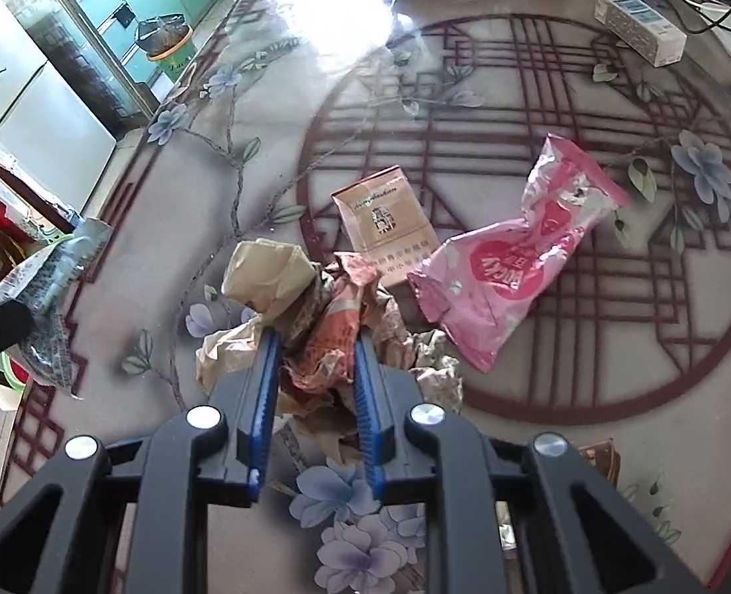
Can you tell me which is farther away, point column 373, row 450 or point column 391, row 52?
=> Point column 391, row 52.
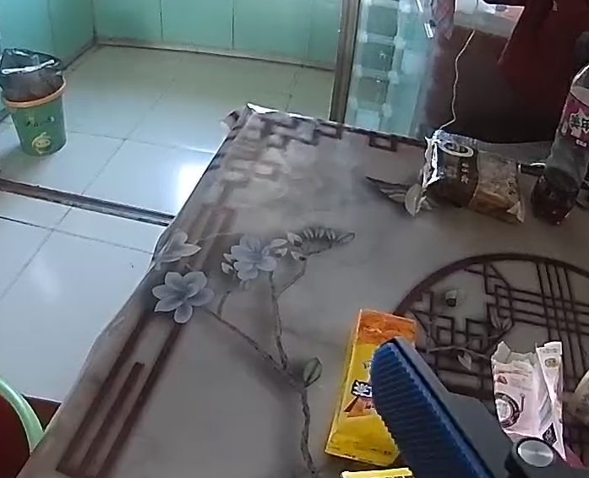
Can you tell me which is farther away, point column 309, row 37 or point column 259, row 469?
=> Point column 309, row 37.
